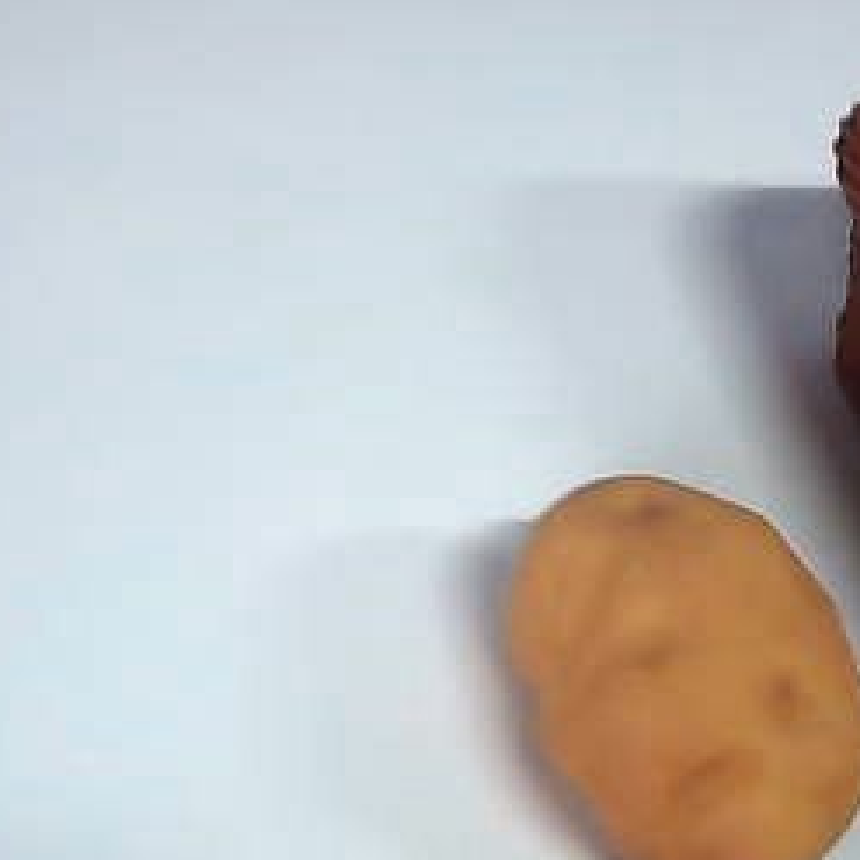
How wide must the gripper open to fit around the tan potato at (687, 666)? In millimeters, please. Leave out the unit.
64

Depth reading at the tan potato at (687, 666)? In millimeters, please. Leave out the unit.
297

